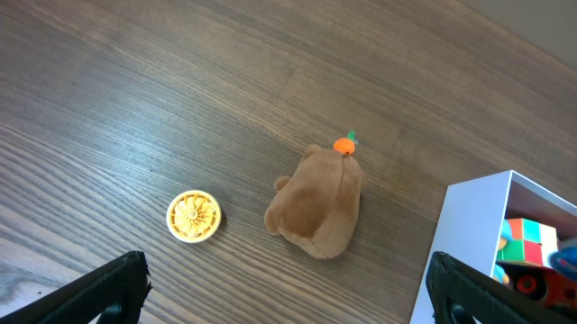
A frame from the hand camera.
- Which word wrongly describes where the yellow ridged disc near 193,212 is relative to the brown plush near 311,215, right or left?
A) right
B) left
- A)
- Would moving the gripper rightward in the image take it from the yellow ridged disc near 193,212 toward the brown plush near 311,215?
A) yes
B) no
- A)
